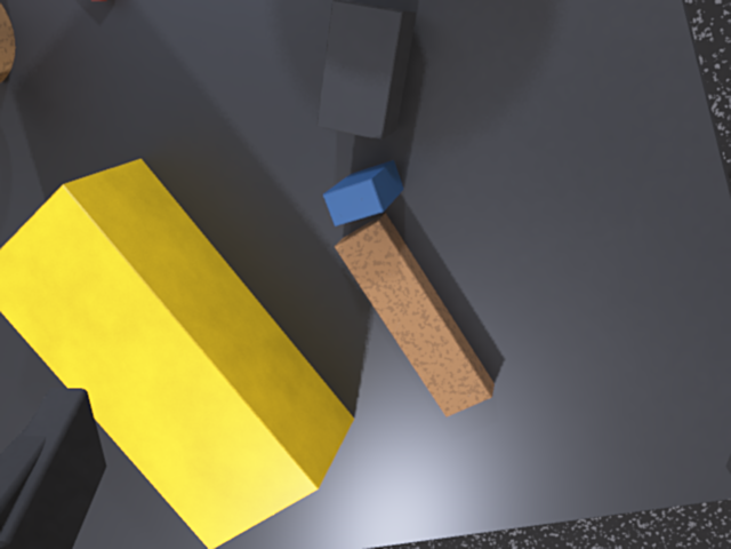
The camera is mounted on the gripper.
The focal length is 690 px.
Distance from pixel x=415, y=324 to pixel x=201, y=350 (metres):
0.15 metres
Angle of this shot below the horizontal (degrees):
65 deg
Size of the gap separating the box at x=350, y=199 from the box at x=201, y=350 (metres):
0.12 metres
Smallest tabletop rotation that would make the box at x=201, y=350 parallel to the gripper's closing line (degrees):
50 deg
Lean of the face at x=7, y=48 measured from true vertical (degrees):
8 deg
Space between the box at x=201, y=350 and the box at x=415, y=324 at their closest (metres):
0.08 metres
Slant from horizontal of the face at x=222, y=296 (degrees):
90 deg
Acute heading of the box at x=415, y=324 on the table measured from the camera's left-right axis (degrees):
56 deg
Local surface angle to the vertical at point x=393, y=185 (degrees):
0 deg
